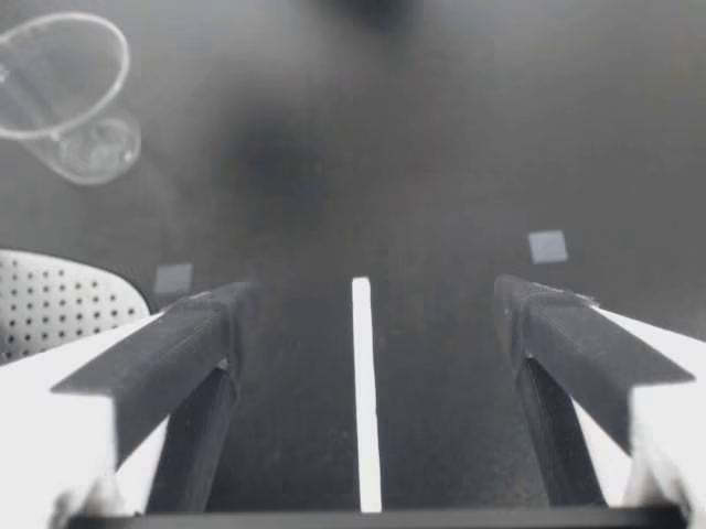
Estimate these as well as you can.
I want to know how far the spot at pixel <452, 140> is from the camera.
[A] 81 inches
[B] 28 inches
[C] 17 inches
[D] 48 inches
C
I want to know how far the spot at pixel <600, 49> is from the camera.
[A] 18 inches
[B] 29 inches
A
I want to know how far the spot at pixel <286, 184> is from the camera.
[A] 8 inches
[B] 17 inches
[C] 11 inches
B
